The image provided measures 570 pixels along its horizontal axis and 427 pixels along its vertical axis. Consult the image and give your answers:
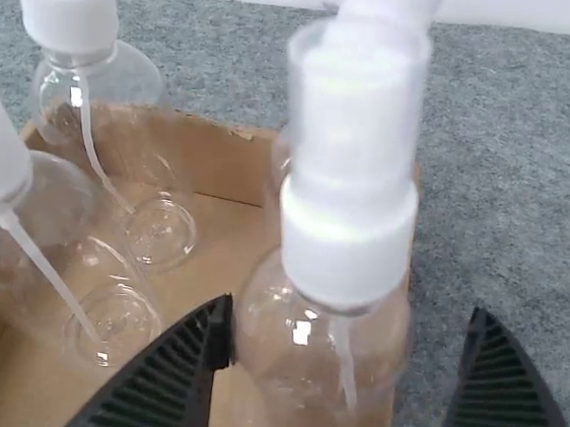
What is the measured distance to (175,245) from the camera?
279 mm

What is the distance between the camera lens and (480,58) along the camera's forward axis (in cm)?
37.6

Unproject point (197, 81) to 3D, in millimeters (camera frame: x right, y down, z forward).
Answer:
(-71, -107, 374)

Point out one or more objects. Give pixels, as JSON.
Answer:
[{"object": "cardboard box", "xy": [206, 168]}]

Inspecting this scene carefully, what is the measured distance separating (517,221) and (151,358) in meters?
0.252

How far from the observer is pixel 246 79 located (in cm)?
37.5

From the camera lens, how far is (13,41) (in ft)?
1.296

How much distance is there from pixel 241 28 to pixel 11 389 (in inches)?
12.65

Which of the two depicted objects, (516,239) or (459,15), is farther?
(459,15)

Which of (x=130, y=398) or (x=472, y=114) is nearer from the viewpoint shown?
(x=130, y=398)

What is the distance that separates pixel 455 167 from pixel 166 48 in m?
0.257

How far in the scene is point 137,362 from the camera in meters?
0.105

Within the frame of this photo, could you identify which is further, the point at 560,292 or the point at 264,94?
the point at 264,94

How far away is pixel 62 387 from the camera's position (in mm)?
228

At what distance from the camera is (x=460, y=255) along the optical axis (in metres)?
0.269

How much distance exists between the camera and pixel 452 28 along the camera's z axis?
1.286ft

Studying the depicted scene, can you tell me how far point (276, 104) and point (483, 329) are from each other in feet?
0.935

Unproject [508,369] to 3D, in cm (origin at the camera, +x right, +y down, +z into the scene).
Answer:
(4.3, 3.0, 8.7)
